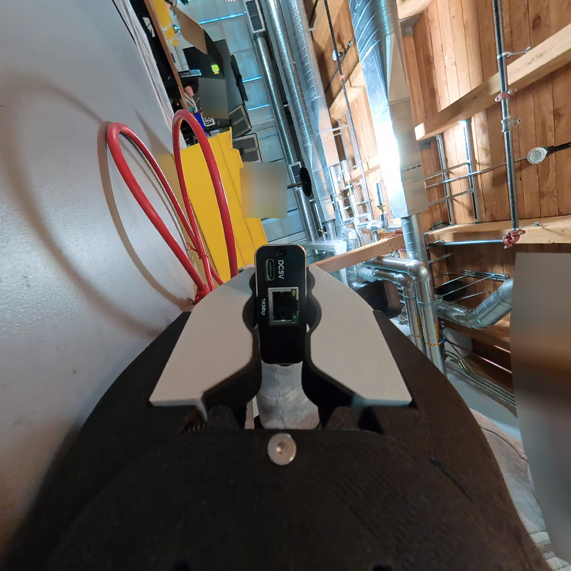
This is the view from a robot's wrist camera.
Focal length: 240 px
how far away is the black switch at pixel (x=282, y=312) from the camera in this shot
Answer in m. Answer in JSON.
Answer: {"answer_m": 0.11}
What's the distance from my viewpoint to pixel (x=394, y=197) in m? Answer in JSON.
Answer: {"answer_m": 2.77}
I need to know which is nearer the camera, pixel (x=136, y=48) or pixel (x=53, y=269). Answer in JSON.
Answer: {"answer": "pixel (x=53, y=269)"}
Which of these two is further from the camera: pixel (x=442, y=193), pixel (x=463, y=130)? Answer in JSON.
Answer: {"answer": "pixel (x=442, y=193)"}
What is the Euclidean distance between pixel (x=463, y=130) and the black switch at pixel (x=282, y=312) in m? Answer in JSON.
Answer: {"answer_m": 3.61}
